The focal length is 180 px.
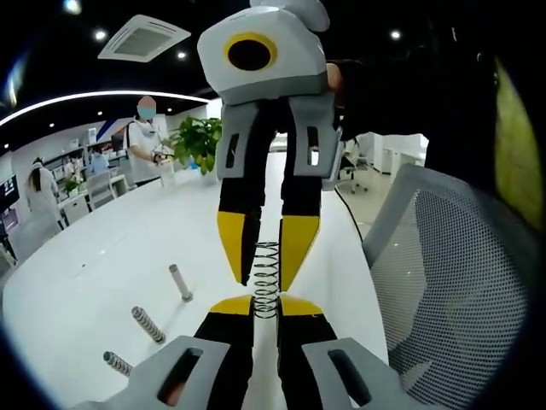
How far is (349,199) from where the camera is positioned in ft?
8.365

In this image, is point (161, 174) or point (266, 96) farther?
point (161, 174)

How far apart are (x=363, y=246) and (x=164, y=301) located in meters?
0.342

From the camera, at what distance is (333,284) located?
0.727ft

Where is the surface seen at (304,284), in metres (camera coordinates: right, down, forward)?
(0.049, 0.099, 0.229)

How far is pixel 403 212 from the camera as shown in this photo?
9.02 inches

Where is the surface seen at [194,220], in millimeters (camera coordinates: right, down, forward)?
(-196, 23, 443)

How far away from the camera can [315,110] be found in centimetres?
10.0

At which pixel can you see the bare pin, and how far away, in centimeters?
(180, 282), 19.6 centimeters

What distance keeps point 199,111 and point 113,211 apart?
5.665 meters

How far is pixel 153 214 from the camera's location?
0.507 metres

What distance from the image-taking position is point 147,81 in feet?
8.754

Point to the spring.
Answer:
[266, 278]

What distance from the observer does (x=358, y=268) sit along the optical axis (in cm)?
24.3

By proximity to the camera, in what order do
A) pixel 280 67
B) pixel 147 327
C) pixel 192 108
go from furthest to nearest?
pixel 192 108
pixel 147 327
pixel 280 67

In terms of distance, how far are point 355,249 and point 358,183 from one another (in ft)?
11.294

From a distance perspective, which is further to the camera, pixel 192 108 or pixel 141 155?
pixel 192 108

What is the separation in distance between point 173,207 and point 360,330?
59.9 centimetres

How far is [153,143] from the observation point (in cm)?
126.8
